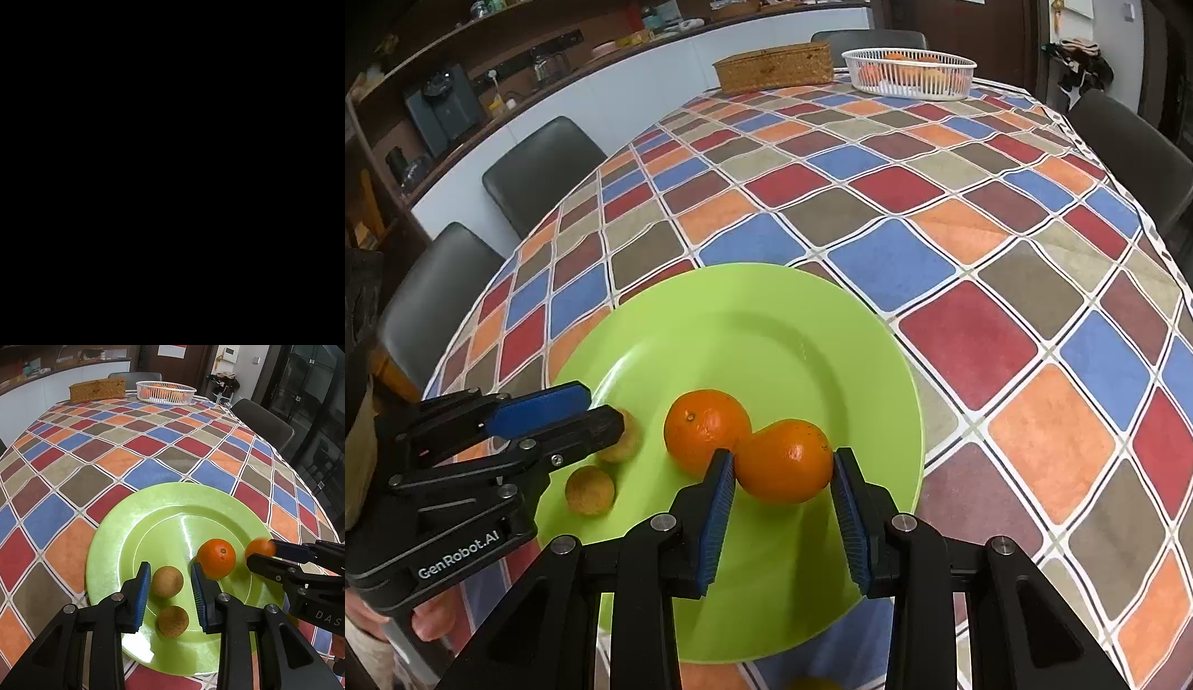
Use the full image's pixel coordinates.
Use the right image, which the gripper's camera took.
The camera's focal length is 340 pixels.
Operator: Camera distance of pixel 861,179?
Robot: ~11.3in
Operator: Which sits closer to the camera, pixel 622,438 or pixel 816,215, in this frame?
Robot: pixel 622,438
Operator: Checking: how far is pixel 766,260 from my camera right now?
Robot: ~9.6in
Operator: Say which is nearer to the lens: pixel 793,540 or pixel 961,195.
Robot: pixel 793,540
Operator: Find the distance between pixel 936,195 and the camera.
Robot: ~10.0in
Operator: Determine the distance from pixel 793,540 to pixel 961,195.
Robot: ~11.6in
